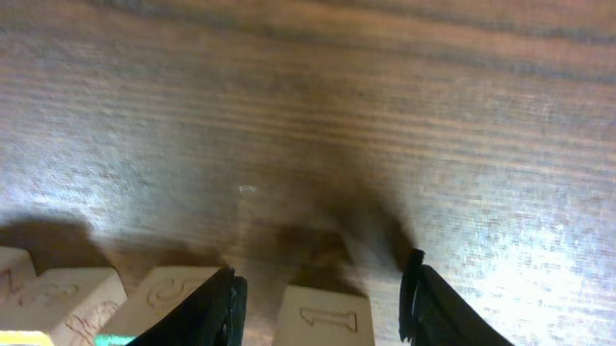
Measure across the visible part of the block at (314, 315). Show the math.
Physical span: about 3.0 cm
Edge pixels: (278, 315), (371, 315)
Span in pixels = 371 - 278 = 93 px
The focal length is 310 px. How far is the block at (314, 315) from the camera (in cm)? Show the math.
Depth = focal length * physical span / span in pixels = 310 * 3.0 / 93 = 10.0 cm
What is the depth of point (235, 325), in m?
0.074
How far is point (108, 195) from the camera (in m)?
0.107
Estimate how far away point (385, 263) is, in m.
0.104
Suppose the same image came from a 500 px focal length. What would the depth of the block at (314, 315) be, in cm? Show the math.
Depth = focal length * physical span / span in pixels = 500 * 3.0 / 93 = 16.1 cm
